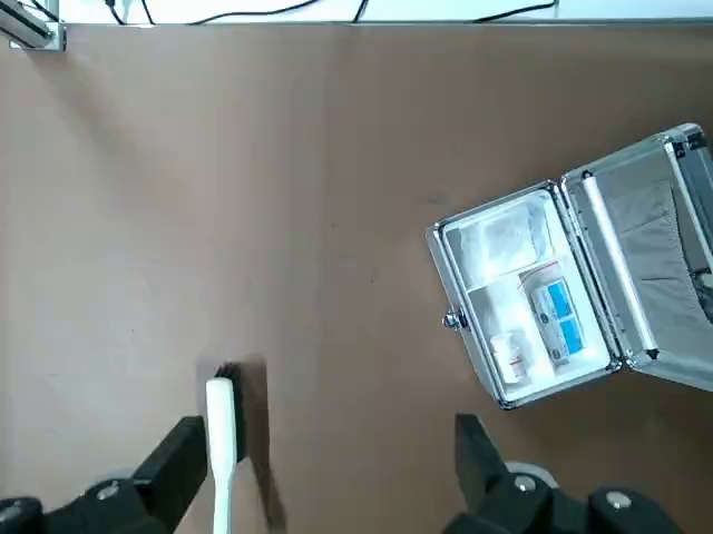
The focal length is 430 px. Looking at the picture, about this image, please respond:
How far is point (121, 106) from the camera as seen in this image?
0.660 meters

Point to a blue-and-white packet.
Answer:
[557, 316]

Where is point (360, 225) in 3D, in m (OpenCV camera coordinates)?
(0.004, -0.066, 0.649)

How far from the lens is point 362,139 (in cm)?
64.6

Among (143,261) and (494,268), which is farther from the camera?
(143,261)

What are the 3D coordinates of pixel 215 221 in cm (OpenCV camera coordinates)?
(-21.7, -7.2, 65.8)

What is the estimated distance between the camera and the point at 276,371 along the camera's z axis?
660 mm

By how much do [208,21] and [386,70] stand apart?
0.281 m

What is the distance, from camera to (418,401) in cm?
65.2

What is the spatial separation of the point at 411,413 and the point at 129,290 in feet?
1.553

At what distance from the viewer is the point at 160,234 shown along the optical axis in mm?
662

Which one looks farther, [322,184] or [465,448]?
[322,184]

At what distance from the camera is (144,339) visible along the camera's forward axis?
66.7cm

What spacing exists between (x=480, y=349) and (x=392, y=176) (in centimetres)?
28.2

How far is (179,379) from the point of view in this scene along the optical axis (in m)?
0.666

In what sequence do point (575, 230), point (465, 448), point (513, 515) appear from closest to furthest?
point (513, 515) → point (465, 448) → point (575, 230)

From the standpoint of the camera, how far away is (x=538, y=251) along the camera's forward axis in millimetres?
545

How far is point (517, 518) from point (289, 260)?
59.0 cm
